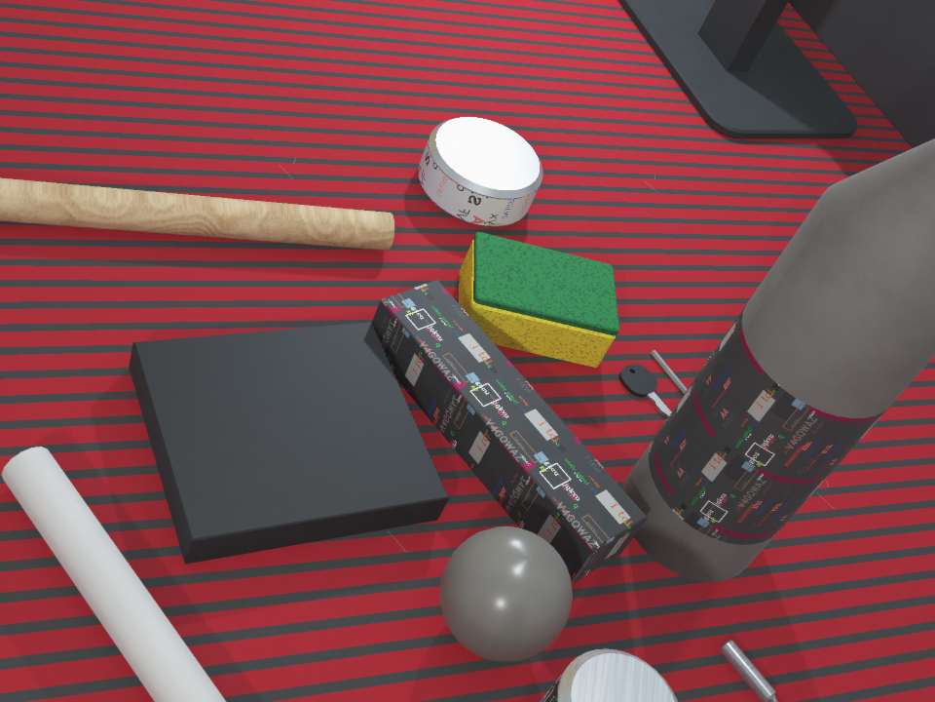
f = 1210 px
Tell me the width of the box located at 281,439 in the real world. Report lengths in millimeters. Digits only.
143
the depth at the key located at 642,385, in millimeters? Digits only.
790
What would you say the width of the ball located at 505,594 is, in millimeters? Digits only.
65
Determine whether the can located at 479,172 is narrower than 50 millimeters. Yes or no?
No.
